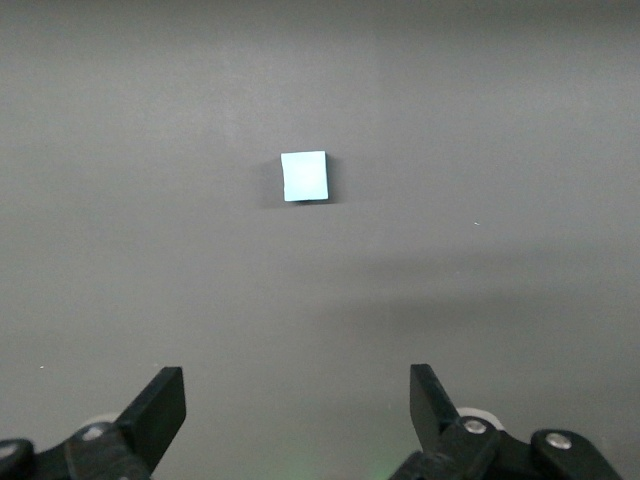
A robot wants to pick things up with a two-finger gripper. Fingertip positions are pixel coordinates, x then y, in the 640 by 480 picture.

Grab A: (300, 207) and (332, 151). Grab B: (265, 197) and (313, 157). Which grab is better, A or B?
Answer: A

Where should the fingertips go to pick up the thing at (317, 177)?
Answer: [[279, 177], [334, 173]]

